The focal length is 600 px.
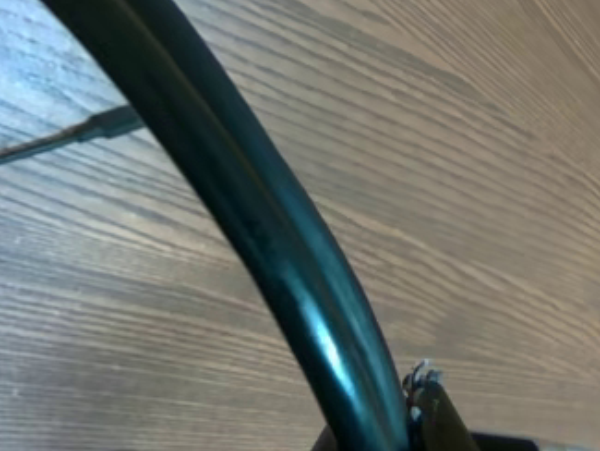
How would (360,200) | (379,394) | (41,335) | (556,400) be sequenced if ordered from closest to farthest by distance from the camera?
1. (379,394)
2. (41,335)
3. (360,200)
4. (556,400)

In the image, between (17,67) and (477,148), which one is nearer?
(17,67)

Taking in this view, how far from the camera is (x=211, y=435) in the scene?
362 mm

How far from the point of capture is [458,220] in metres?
0.45

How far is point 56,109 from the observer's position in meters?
0.28

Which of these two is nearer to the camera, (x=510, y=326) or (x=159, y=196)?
(x=159, y=196)

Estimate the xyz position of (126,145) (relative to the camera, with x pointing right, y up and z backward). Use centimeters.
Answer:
(-8.0, 3.8, -30.1)

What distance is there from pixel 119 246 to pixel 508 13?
327mm

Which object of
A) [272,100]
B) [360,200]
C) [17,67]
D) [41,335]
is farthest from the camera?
[360,200]

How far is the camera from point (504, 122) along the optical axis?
46.1 centimetres

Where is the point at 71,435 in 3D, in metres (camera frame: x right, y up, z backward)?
(-0.107, -0.100, -0.316)

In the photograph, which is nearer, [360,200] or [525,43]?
[360,200]

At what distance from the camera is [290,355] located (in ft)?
1.26

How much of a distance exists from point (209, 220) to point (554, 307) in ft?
1.25

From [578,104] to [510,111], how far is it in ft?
0.35

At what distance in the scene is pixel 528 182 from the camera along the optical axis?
0.49 metres

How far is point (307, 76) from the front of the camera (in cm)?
34.9

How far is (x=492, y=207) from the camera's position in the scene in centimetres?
47.2

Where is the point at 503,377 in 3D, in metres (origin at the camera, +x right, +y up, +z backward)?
(0.184, -0.139, -0.529)

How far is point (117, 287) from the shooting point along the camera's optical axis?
1.029 feet

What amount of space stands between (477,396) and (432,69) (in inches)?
11.18

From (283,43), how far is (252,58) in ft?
0.07

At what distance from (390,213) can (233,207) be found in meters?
0.35
